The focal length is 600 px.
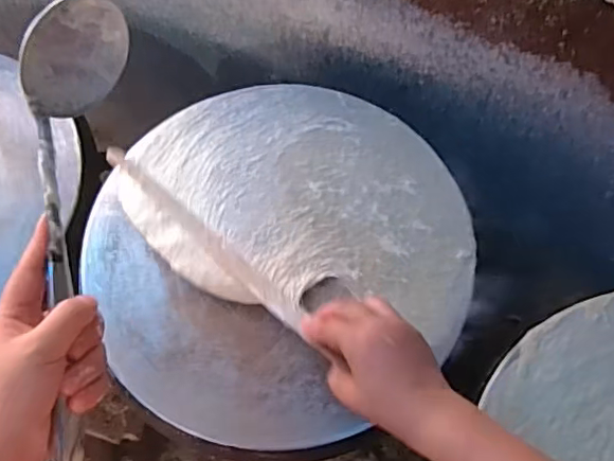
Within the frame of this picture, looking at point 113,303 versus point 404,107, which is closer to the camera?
point 113,303

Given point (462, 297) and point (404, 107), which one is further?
point (404, 107)

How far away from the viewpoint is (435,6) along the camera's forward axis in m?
0.628

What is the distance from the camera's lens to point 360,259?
57.1 centimetres

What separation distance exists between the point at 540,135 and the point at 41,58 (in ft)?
1.770

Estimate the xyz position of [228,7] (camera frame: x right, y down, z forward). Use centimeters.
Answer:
(-9.8, -27.1, 74.7)

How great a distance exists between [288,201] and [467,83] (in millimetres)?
265

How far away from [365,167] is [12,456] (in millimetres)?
413

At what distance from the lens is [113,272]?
22.58 inches

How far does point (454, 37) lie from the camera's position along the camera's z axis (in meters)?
0.653

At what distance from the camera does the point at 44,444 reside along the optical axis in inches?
13.54

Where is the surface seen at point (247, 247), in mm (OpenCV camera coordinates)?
(-58, 17, 572)

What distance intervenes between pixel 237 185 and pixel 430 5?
267 millimetres

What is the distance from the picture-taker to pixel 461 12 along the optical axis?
24.51 inches

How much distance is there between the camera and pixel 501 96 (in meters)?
0.699

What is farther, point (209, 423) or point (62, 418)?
point (209, 423)

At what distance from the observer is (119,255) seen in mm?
581

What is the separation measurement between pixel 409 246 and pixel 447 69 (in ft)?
0.769

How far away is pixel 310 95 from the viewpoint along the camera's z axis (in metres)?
0.656

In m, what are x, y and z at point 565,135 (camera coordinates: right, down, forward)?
(0.287, -0.105, 0.696)

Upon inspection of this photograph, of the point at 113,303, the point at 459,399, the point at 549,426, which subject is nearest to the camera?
the point at 459,399

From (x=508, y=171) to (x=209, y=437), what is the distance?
50.8 cm

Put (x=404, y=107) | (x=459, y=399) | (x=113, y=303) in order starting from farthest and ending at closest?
(x=404, y=107)
(x=113, y=303)
(x=459, y=399)
